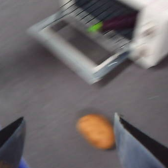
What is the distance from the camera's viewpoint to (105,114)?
0.577 m

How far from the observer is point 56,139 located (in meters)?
0.538

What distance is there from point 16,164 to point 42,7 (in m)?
0.780

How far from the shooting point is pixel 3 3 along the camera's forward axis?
2.700ft

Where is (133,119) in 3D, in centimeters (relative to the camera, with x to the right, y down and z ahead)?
(12.5, 8.9, 57.1)

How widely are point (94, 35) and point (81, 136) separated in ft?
1.141

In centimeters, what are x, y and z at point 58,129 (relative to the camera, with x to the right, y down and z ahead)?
(-6.4, 11.4, 55.2)

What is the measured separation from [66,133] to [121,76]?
9.06 inches

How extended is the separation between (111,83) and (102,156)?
0.671 feet

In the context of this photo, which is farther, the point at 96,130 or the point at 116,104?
the point at 116,104

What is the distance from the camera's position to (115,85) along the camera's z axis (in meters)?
0.627

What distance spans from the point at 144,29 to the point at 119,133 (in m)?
0.468

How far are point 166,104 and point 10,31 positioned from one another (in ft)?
1.773

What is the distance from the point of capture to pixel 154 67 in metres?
0.661

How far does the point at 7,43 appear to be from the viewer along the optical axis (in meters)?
0.710

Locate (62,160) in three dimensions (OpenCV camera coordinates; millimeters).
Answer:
(-49, 176, 512)

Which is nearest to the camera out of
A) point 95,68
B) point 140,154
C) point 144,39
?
point 140,154

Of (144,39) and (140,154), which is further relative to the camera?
(144,39)

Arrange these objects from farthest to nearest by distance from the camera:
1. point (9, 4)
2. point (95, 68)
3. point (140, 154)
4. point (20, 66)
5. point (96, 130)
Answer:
point (9, 4) > point (20, 66) > point (95, 68) > point (96, 130) > point (140, 154)

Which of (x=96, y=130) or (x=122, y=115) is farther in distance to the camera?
(x=122, y=115)

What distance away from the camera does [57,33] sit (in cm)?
73.7

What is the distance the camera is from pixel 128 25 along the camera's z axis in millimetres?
610

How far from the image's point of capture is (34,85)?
62.2 centimetres
